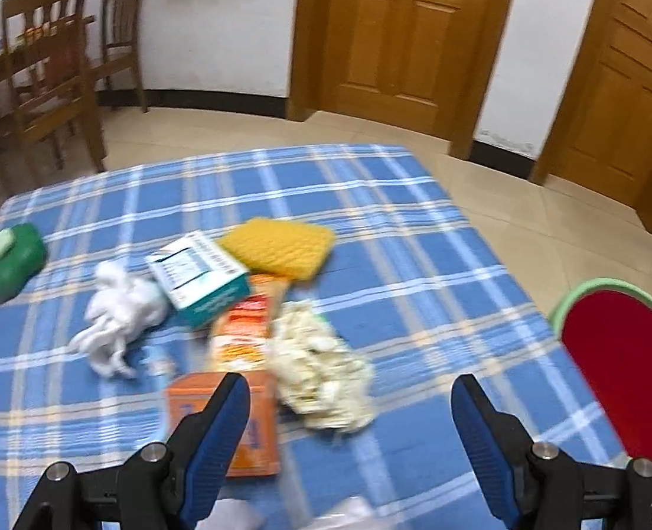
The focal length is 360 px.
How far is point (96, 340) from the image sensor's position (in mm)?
185

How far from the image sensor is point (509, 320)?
10.30 inches

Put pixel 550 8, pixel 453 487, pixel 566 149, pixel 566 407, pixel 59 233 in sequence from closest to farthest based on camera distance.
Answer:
pixel 453 487 < pixel 566 407 < pixel 59 233 < pixel 550 8 < pixel 566 149

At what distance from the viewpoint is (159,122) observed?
185.6 centimetres

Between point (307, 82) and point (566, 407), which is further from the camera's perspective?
point (307, 82)

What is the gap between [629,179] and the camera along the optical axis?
1.599 meters

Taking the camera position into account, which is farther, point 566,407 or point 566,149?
point 566,149

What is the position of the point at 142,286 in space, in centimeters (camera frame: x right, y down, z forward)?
(-12.6, 1.3, 22.7)

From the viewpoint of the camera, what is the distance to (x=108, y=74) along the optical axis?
1564 mm

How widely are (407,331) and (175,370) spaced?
15.9cm

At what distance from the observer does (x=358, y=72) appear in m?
1.796

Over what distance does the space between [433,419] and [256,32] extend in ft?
6.461

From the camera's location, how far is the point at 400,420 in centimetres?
20.1

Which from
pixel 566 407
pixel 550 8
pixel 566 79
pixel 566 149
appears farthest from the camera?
pixel 566 149

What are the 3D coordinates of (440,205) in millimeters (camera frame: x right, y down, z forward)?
(122, -65, 373)

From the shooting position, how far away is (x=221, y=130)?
1.756 metres

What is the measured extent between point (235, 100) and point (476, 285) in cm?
198.5

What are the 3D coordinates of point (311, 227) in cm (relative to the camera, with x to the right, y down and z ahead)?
(-1.2, -3.0, 28.9)

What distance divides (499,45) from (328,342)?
66.85 inches

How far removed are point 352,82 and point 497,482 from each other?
2.081 m

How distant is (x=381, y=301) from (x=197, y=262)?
137mm

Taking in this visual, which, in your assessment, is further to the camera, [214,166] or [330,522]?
[214,166]

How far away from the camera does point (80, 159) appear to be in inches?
60.86
